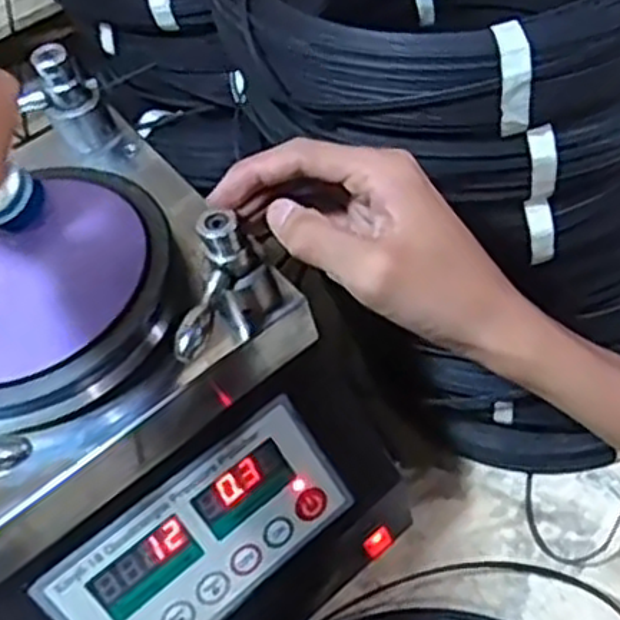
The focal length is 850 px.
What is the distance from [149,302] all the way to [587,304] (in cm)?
24.8

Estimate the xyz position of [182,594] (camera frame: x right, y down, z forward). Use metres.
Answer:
(-0.064, 0.151, 0.494)

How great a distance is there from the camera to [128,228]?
1.540 ft

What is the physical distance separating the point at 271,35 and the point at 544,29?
0.461ft

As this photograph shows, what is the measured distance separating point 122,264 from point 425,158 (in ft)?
0.540

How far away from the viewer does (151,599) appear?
0.488m

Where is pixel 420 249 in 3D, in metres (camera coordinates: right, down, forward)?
(0.048, -0.026, 0.366)

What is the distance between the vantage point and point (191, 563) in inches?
19.37

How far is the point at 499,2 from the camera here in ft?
2.112

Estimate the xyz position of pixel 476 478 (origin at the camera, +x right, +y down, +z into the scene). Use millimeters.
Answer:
(126, 125, 639)

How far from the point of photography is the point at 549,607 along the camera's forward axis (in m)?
0.581

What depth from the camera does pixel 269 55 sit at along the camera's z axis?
0.445 metres

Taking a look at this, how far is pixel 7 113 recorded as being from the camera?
364mm

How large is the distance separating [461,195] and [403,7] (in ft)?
0.901

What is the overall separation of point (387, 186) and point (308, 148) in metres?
0.041

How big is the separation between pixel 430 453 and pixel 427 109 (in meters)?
0.318

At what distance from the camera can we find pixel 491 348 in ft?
1.227

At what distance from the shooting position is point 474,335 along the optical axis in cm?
37.1
